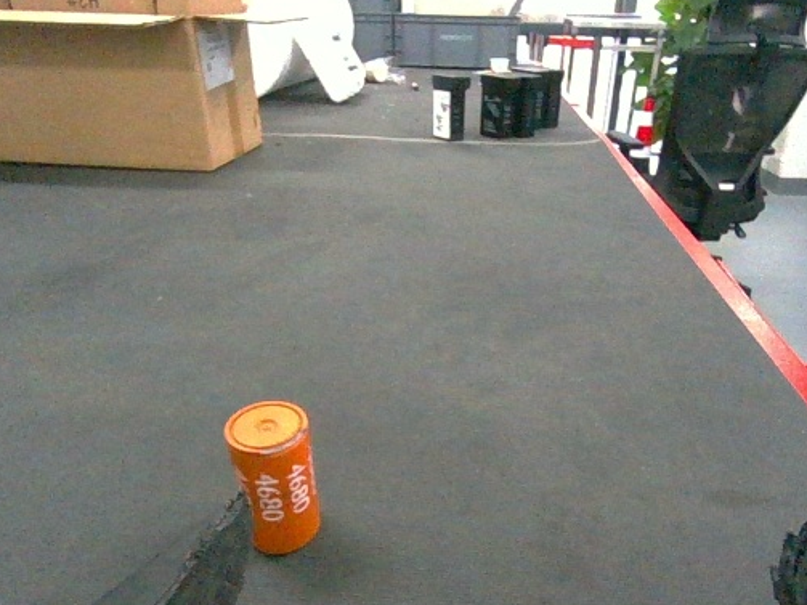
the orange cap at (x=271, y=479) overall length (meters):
0.090
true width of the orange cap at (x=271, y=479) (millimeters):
40
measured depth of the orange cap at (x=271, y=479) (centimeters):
34.9
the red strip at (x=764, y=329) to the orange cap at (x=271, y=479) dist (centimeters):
53.2
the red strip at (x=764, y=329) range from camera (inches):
25.9
